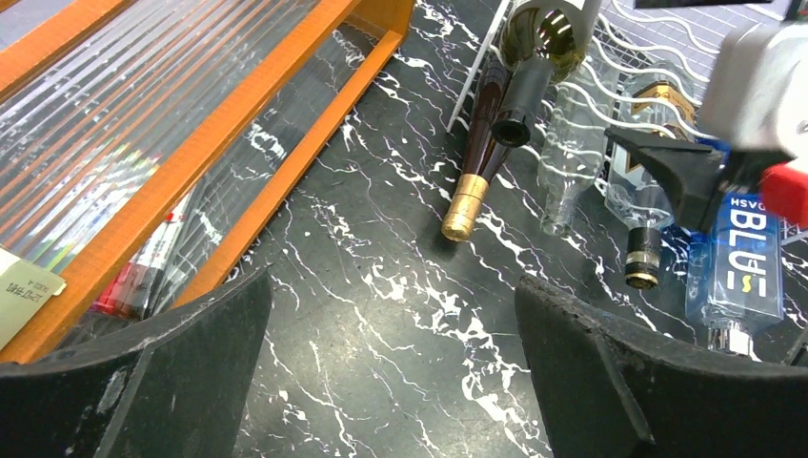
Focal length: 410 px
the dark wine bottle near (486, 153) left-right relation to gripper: right
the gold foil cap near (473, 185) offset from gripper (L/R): right: 0.076 m
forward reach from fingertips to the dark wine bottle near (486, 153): 0.243 m
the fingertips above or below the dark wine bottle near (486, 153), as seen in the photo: below
